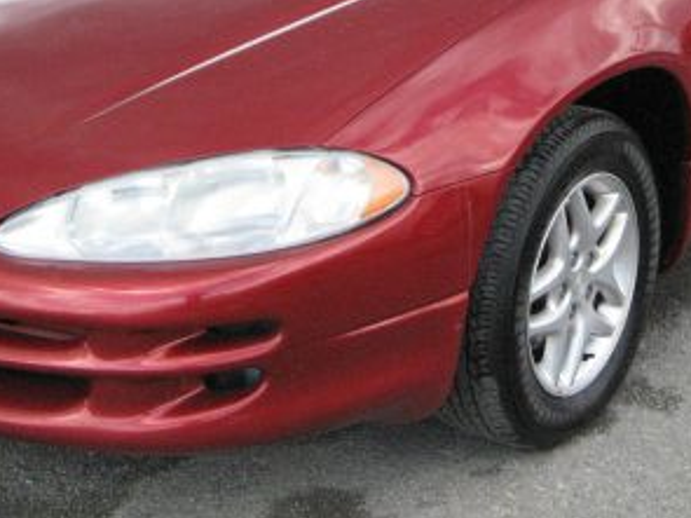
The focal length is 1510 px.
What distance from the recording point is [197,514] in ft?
9.68

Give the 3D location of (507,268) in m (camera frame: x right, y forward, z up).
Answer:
(0.30, 2.79, -0.02)

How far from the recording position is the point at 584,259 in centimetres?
310

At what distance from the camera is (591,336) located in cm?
319

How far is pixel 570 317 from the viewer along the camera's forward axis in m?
3.10

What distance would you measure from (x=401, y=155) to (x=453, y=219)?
0.15 m

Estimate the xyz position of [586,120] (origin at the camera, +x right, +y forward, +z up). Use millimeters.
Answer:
(481, 2981, 275)

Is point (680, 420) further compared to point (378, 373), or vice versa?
point (680, 420)

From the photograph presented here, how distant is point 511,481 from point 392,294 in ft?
1.98

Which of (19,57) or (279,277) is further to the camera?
(19,57)

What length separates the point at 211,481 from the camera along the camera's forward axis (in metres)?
3.06

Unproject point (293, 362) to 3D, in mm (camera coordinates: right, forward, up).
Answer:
(-86, 2572, -172)

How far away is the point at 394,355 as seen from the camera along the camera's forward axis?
8.80 ft

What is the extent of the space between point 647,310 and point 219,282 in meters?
1.23

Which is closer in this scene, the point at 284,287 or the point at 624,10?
the point at 284,287

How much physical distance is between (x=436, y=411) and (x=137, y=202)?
2.46 ft

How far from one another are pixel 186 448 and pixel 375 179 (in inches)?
21.9

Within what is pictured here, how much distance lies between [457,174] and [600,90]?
63 centimetres

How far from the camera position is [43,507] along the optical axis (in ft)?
9.77

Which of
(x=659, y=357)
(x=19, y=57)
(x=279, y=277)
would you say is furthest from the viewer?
(x=659, y=357)

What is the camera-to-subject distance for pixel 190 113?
8.72 ft

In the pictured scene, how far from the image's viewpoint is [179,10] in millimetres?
3012

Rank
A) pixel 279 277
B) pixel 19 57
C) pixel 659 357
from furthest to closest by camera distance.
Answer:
pixel 659 357 → pixel 19 57 → pixel 279 277
